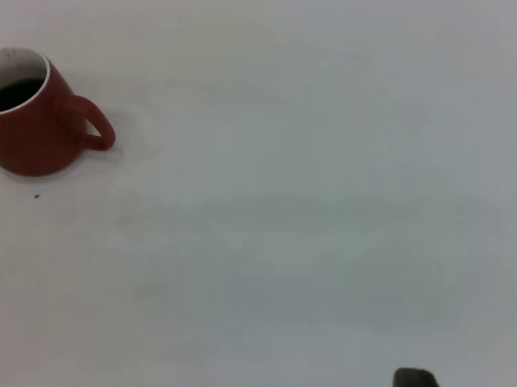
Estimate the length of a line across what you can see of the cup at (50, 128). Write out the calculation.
Physical size ≈ 10.6 cm
Opposite edges: (50, 60), (50, 174)
Size in pixels = 174 − 60 = 114 px
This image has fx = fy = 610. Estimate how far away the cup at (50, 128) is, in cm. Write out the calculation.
Distance = focal length × physical size / size in pixels = 610 × 10.6 / 114 = 56.7 cm
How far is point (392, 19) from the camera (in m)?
0.687
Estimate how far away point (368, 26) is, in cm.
68.2
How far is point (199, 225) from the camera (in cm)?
55.2
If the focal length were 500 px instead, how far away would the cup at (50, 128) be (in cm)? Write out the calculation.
Distance = focal length × physical size / size in pixels = 500 × 10.6 / 114 = 46.5 cm
